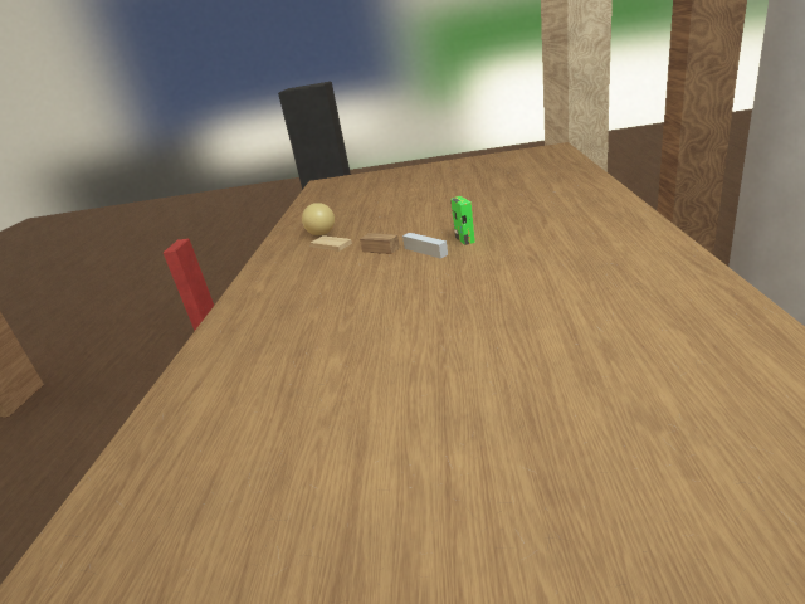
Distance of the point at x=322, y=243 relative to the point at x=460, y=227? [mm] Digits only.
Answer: 236
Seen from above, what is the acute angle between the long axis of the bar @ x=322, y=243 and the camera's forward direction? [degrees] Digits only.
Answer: 49
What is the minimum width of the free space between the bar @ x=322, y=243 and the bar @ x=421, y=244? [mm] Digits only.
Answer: 104
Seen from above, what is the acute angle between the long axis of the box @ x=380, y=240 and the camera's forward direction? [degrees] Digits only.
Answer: 55
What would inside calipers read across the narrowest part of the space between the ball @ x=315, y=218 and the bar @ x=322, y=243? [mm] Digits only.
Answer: 10
